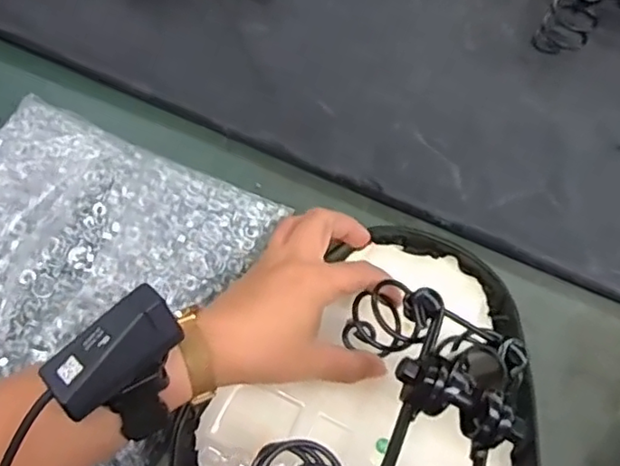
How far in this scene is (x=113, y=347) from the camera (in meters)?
0.29

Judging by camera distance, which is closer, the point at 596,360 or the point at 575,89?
the point at 596,360

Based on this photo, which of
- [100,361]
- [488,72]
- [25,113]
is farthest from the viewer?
[488,72]

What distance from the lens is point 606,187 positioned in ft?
1.83

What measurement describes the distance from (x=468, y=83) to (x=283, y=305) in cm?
33.0

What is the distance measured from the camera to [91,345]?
11.62 inches

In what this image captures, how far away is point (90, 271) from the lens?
17.72 inches

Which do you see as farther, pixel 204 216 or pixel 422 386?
pixel 204 216

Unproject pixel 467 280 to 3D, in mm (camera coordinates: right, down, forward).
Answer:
(114, 35, 471)

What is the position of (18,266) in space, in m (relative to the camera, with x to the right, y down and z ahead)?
(-0.221, 0.025, 0.445)

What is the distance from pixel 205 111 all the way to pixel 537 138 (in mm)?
293

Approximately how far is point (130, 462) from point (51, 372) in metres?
0.16

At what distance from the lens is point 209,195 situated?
1.603ft

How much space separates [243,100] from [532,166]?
10.07 inches

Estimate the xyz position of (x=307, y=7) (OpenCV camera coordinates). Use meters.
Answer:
(-0.004, -0.214, 0.593)

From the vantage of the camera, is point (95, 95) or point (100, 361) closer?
point (100, 361)

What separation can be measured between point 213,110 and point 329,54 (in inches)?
4.75

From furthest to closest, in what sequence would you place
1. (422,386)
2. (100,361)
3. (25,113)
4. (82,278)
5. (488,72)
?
(488,72)
(25,113)
(82,278)
(422,386)
(100,361)

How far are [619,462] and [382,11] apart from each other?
43.0cm

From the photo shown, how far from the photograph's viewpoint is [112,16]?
565 millimetres

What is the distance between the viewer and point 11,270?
442 mm

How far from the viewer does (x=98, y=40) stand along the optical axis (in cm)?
55.3

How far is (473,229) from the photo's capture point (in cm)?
53.5
